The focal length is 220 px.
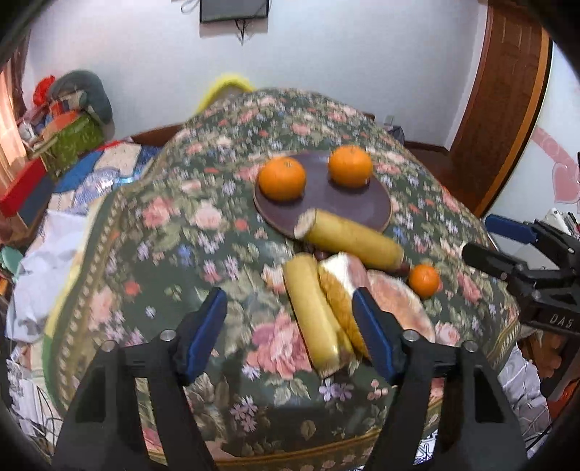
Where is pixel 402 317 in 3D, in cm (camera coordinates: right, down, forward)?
(10.1, 7.7, 17.5)

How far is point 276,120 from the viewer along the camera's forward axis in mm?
508

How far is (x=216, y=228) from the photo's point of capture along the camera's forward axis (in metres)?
0.260

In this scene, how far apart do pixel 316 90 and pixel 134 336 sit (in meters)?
1.630

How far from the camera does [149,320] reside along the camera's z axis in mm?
166

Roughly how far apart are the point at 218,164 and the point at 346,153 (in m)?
0.230

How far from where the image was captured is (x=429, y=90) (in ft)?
4.452

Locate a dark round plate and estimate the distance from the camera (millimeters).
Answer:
(348, 202), 312 millimeters

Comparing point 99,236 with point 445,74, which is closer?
point 99,236

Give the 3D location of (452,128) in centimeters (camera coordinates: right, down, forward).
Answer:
(167.0, -108.8, 165.5)

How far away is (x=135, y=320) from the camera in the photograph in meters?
0.164

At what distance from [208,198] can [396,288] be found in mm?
258

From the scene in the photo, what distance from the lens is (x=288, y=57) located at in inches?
43.36

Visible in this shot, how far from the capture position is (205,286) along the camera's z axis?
7.83 inches

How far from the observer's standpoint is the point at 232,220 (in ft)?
0.887

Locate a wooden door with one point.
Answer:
(507, 108)

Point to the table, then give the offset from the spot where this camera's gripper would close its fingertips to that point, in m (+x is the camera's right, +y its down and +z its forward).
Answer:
(164,254), offset (-0.136, -0.013, 0.081)

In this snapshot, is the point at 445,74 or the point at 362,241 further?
the point at 445,74

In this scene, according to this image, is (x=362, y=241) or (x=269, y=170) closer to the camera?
(x=362, y=241)

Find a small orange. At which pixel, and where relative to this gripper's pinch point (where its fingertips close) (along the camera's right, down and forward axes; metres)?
(424, 280), offset (0.141, 0.014, 0.071)

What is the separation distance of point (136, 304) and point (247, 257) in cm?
13.0
